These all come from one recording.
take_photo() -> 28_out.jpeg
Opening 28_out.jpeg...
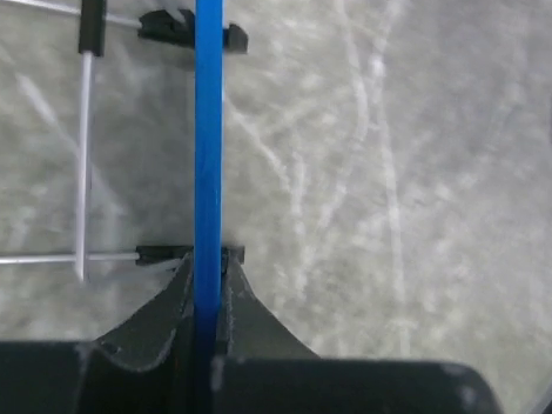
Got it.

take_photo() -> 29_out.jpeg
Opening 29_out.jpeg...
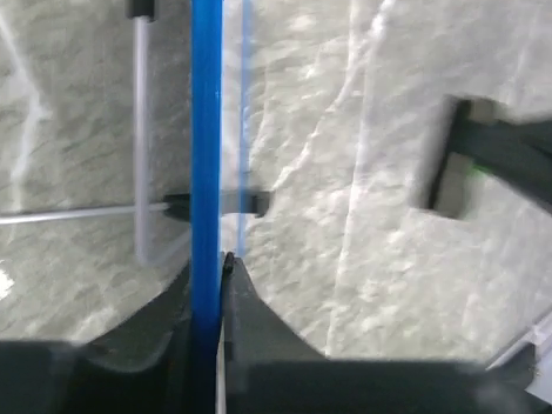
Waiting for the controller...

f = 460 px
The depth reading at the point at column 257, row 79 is thirty-two centimetres.
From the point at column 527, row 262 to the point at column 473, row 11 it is thirty-three centimetres.
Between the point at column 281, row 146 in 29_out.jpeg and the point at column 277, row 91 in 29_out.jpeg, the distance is four centimetres.
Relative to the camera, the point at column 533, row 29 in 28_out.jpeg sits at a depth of fifty-five centimetres.
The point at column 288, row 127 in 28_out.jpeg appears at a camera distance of thirty-six centimetres.
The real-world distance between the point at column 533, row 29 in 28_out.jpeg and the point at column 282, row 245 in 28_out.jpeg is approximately forty-one centimetres.
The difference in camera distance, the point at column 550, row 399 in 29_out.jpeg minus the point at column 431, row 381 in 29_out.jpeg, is seventy-two centimetres.
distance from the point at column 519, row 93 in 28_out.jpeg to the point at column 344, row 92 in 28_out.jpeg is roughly twenty-six centimetres
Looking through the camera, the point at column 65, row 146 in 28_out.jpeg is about twenty-seven centimetres away.
